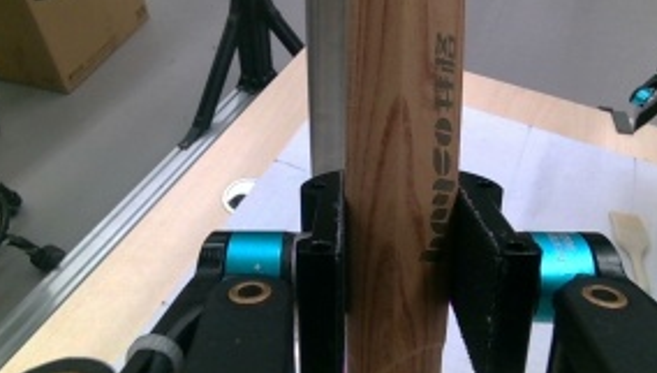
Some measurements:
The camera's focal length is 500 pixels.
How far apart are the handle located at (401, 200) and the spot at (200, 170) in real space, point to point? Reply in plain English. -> They're about 52.2 cm apart.
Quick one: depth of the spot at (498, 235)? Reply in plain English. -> It's about 7.7 cm away.
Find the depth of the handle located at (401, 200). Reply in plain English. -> About 8.9 cm from the camera.
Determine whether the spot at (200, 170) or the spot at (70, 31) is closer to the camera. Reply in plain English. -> Pretty sure it's the spot at (200, 170).
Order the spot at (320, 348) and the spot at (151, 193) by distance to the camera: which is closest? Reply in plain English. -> The spot at (320, 348) is nearer the lens.
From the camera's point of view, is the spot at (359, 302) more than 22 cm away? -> No.
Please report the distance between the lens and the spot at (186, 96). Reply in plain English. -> The camera is 164.5 cm from the spot at (186, 96).
